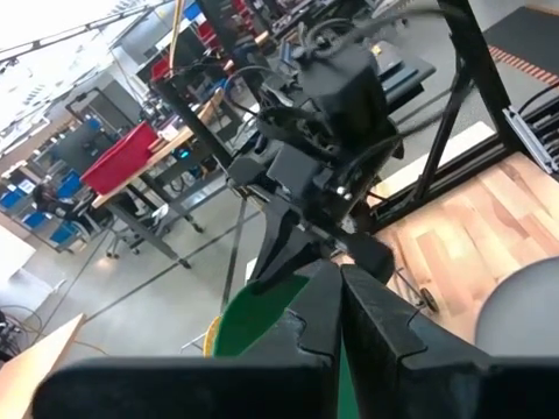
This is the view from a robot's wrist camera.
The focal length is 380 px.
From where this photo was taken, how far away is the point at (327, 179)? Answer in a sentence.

From the lens, the point at (327, 179) is about 31.6 cm away.

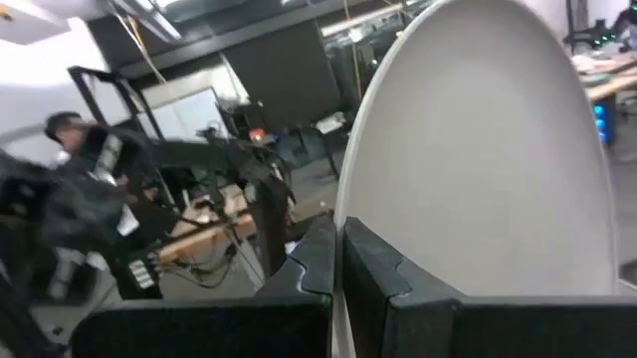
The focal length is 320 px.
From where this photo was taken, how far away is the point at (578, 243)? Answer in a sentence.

From the lens, the point at (578, 243) is about 17.9 cm away.

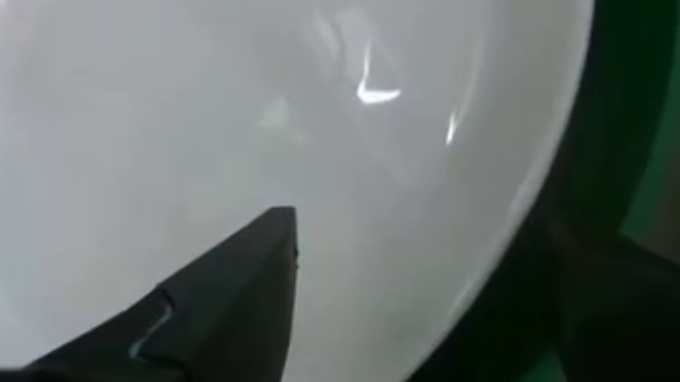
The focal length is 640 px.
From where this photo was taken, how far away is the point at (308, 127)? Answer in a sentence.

From the lens, the point at (308, 127) is about 17.7 cm away.

